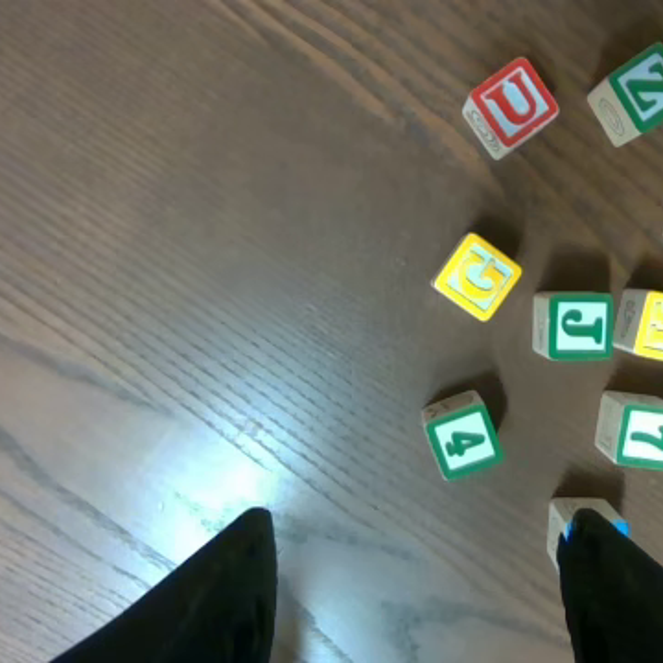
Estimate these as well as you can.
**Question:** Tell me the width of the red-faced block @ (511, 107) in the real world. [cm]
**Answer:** Roughly 3.4 centimetres

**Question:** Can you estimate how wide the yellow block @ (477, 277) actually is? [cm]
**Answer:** Roughly 3.0 centimetres

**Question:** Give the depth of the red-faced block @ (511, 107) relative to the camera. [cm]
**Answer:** Roughly 26.1 centimetres

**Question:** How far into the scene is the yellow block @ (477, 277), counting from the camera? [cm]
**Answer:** Roughly 26.8 centimetres

